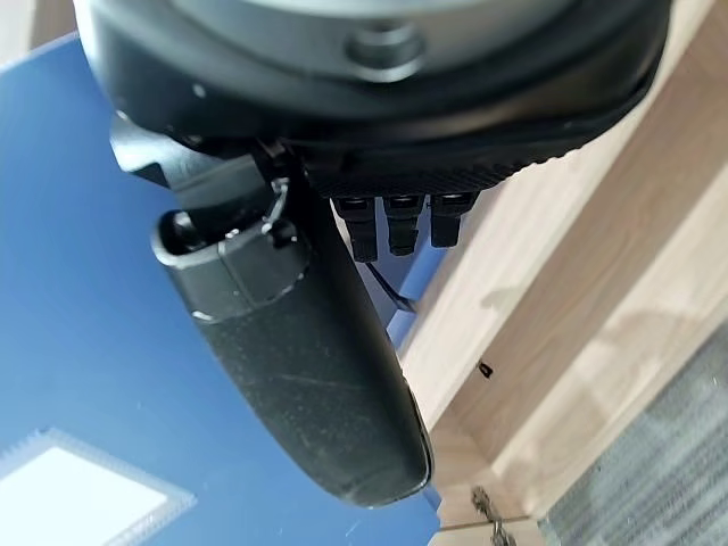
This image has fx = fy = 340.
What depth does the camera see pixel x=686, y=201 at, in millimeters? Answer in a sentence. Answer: Pixel x=686, y=201 appears at a camera distance of 499 millimetres.
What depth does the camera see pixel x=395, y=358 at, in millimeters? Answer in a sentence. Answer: Pixel x=395, y=358 appears at a camera distance of 86 millimetres.
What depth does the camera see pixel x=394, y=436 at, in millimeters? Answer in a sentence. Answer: Pixel x=394, y=436 appears at a camera distance of 78 millimetres.
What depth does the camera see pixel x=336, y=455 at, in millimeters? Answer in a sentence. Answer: Pixel x=336, y=455 appears at a camera distance of 77 millimetres.
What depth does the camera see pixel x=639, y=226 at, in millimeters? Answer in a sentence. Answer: Pixel x=639, y=226 appears at a camera distance of 545 millimetres.
